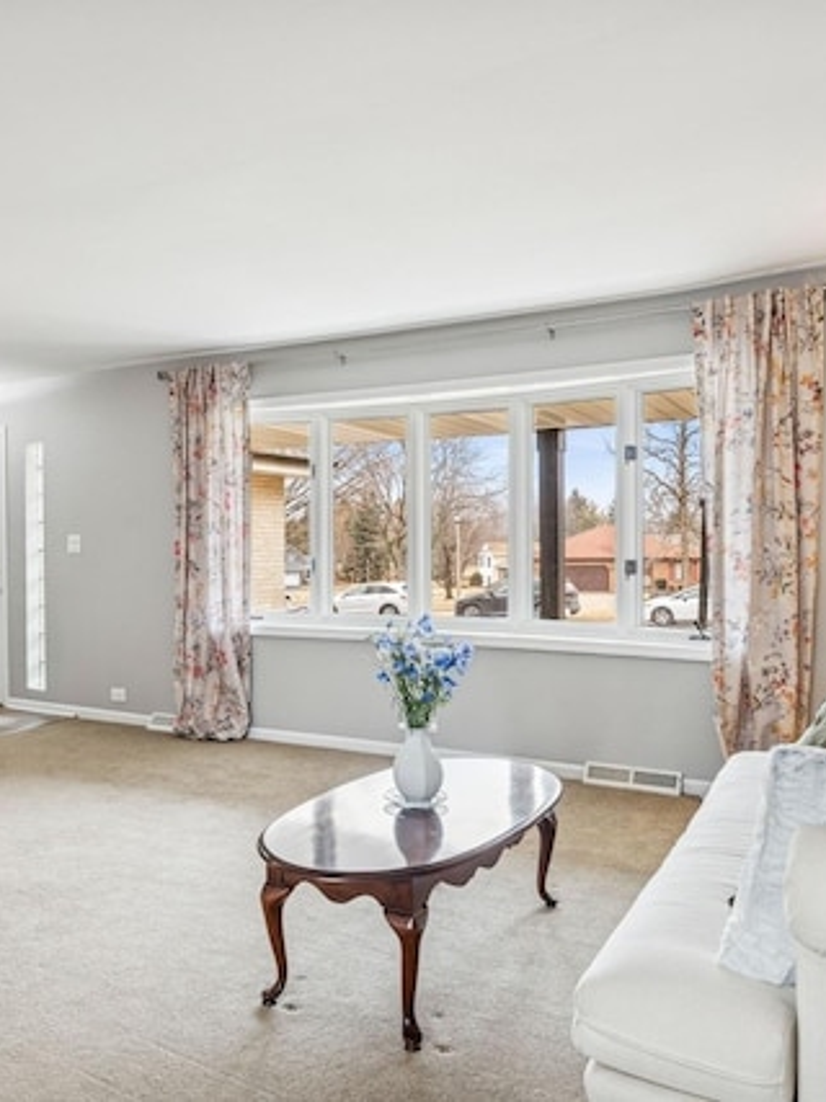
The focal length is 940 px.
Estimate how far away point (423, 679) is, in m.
2.67
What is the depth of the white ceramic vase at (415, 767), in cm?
268.0
